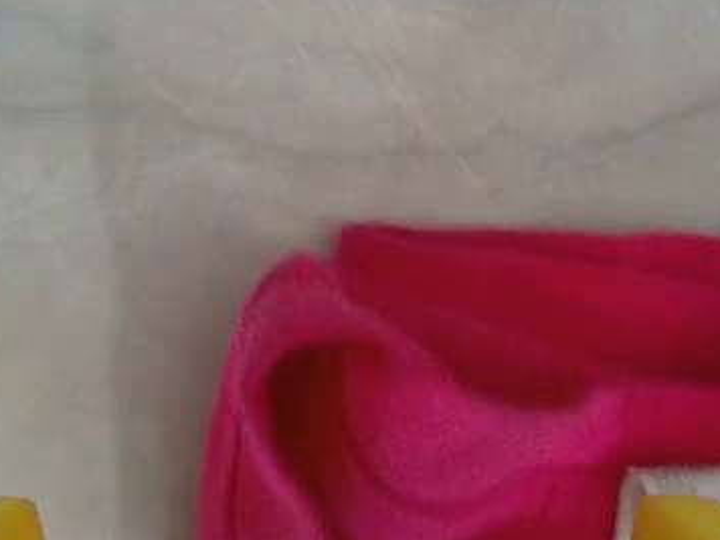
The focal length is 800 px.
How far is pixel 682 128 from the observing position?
155mm

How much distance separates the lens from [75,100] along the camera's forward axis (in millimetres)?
110

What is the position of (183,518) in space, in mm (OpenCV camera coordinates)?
(-29, 41, 131)

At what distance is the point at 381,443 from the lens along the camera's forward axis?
12.3cm

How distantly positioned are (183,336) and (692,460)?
0.087m

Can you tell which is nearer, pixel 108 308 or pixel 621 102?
pixel 108 308

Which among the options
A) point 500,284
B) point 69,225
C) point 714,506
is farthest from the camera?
point 500,284

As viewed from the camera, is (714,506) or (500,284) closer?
(714,506)

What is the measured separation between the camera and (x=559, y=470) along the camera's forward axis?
131 mm

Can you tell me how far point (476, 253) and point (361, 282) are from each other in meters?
0.021

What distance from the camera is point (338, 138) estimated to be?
0.417ft

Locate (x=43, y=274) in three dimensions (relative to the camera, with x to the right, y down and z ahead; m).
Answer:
(-0.046, 0.001, 0.114)

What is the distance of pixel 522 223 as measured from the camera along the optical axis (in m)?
0.145

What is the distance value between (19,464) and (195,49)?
0.222 ft

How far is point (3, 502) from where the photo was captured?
8.6 cm

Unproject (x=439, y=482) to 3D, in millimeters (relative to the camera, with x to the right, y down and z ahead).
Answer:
(12, 33, 124)

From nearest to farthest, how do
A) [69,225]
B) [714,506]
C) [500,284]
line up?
1. [714,506]
2. [69,225]
3. [500,284]

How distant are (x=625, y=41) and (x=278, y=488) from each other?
0.326 feet

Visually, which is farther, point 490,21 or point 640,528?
point 490,21

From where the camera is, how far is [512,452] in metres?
0.126

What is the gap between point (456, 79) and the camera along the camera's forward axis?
0.133 meters

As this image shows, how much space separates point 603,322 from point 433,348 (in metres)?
0.032

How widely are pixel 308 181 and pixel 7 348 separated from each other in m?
0.052
